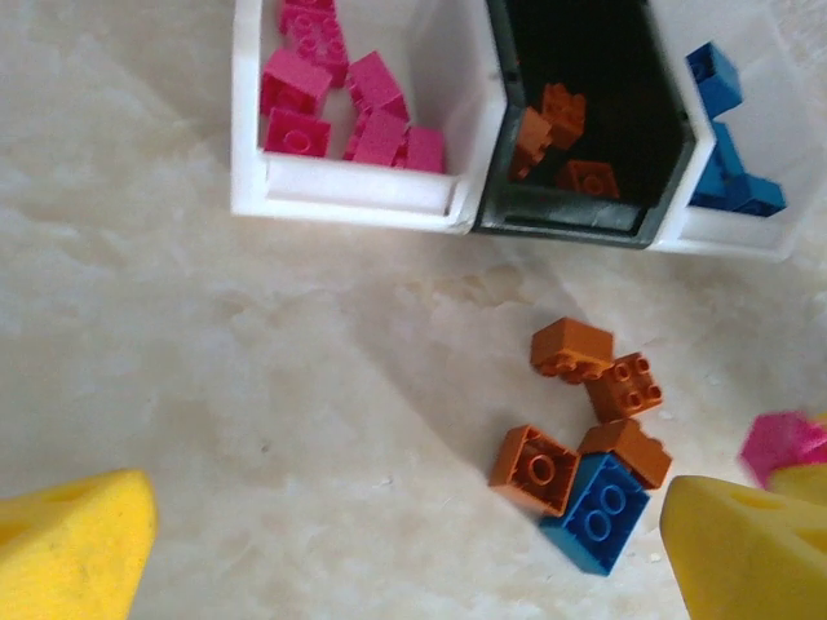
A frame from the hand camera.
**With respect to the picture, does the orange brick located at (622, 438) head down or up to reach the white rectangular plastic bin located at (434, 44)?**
up

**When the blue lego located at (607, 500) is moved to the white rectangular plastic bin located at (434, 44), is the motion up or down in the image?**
up

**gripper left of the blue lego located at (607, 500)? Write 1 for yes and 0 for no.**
1

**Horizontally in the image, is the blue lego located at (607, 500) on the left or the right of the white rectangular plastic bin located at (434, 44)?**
right

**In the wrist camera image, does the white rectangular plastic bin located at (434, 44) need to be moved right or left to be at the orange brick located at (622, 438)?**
right

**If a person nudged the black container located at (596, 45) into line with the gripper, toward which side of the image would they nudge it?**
left

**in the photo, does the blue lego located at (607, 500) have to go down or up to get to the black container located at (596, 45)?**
up

